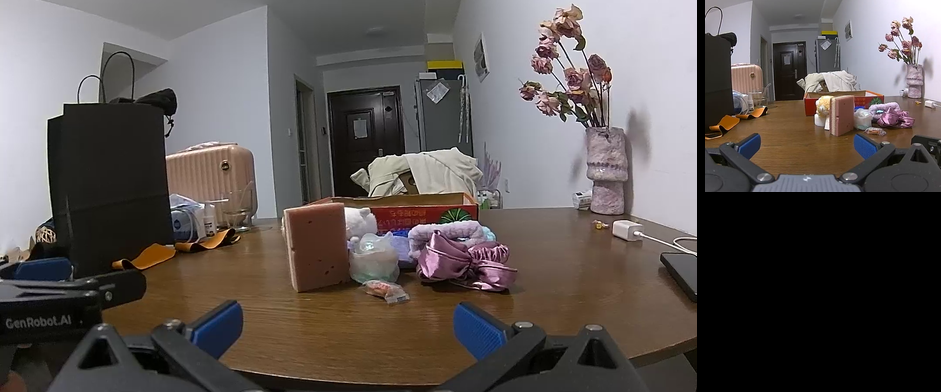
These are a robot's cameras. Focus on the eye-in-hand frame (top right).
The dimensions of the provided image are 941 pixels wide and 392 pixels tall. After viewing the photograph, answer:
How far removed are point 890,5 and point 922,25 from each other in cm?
51.5

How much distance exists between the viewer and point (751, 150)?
10.8 cm

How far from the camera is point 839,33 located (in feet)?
10.508

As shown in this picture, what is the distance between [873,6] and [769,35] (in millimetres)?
3789

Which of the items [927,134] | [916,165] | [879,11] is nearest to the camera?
[916,165]

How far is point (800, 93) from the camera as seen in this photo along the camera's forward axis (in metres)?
5.073

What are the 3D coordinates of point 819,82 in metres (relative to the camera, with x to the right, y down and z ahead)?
(-0.032, -0.136, 1.500)

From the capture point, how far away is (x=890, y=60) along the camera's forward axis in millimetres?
1350

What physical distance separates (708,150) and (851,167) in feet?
0.722

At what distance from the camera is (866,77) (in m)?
2.018

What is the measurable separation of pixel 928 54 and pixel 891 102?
714 millimetres

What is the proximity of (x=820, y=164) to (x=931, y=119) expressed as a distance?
453 millimetres

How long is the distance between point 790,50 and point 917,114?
193.20 inches

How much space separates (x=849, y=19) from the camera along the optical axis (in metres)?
2.420

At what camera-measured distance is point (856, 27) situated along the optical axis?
2.176 m

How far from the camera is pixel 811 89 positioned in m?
1.457

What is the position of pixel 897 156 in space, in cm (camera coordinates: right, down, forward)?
(5.2, 4.1, 8.5)

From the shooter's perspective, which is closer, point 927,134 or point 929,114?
point 927,134

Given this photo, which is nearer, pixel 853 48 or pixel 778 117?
pixel 778 117

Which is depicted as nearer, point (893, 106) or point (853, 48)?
point (893, 106)

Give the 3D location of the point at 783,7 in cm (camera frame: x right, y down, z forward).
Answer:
(-93.7, -224.6, 315.7)

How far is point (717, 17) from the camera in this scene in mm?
2393

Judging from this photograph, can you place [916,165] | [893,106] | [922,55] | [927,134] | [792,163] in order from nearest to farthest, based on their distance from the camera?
[916,165] < [792,163] < [927,134] < [893,106] < [922,55]
